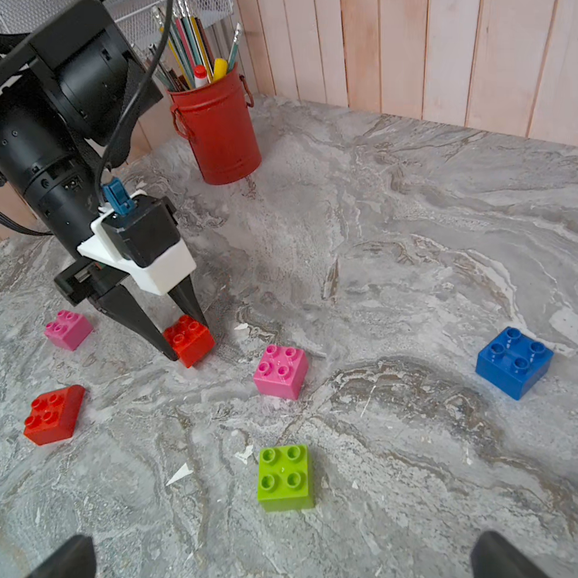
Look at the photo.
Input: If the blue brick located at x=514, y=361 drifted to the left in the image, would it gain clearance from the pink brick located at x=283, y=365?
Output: no
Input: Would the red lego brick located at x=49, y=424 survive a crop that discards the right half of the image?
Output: yes
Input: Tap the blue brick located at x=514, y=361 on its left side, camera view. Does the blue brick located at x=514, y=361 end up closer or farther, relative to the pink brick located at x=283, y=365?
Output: farther
